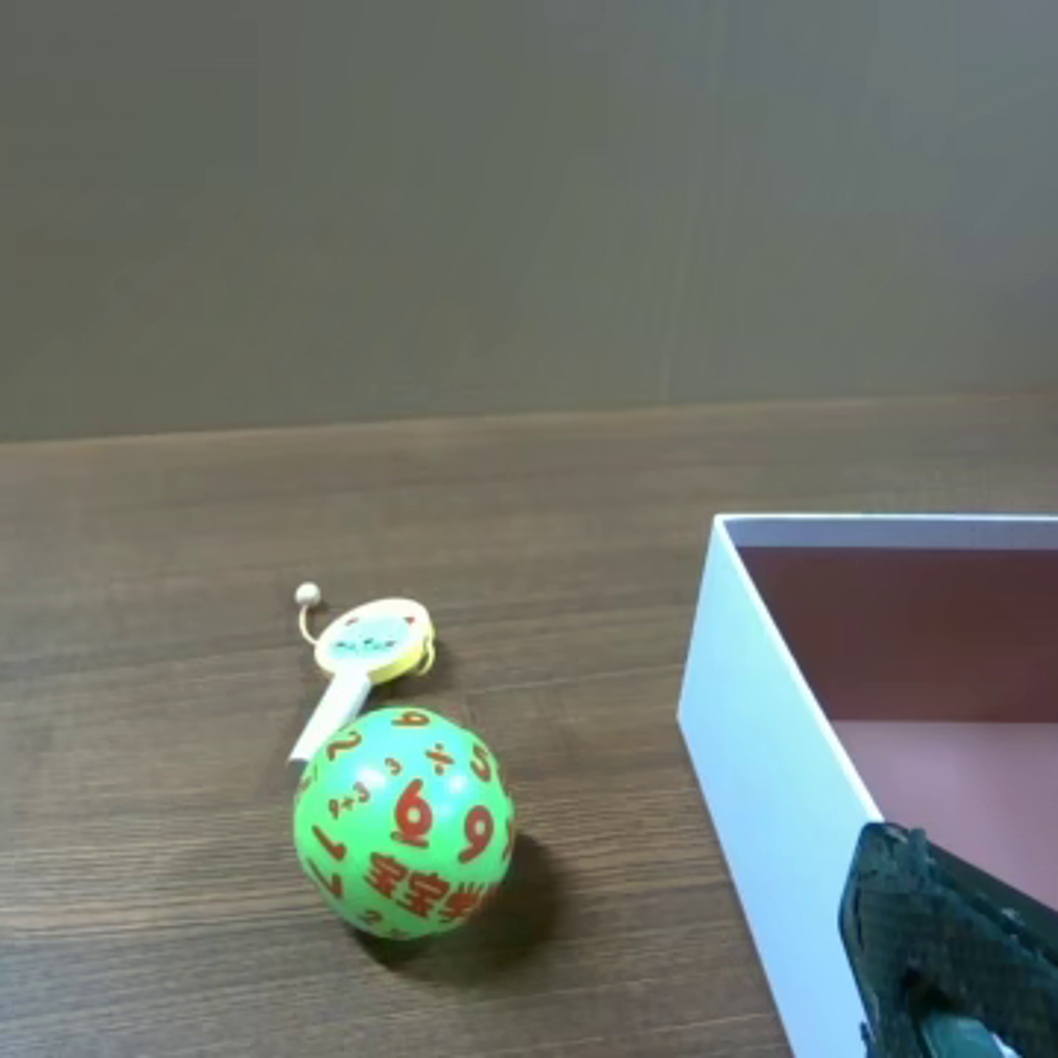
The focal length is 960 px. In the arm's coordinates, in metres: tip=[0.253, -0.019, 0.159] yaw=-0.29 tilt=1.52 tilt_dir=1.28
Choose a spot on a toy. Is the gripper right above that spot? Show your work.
Toy: at (401, 803)
Spot straight below the gripper: below the picture
Error right in the picture ≈ 0.002 m
Error up in the picture ≈ 0.123 m
Picture right, in the arm's axes = (cos(yaw), sin(yaw)) = (cos(-0.29), sin(-0.29)) = (0.958, -0.286)
Picture up, in the arm's axes = (-sin(yaw), cos(yaw)) = (0.286, 0.958)
Move = error right × picture right + error up × picture up = 0.002 × (0.958, -0.286) + 0.123 × (0.286, 0.958) = (0.037, 0.117) m
Goal = tip + move = (0.253, -0.019) + (0.037, 0.117) = (0.290, 0.098) m
Length of the move = √(0.037² + 0.117²) = 0.123 m
Lined up (within 0.02 m)? 0.123 ≥ 0.02, so no
